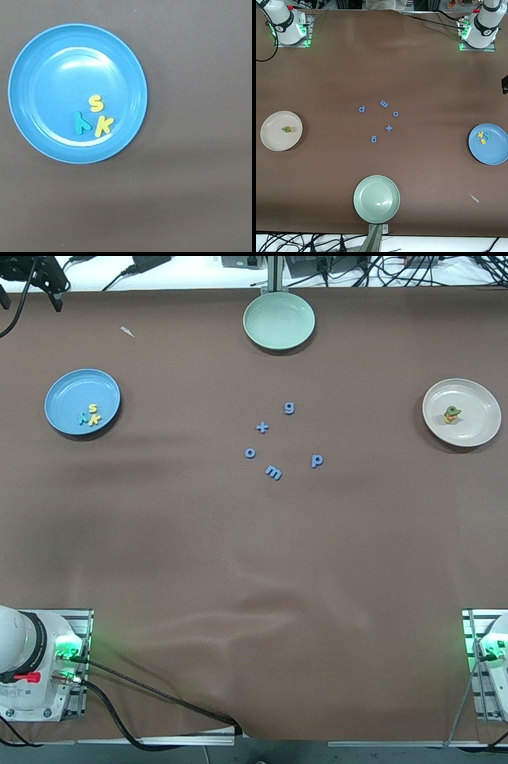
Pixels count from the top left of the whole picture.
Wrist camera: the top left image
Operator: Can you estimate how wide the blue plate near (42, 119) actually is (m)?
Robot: 0.198
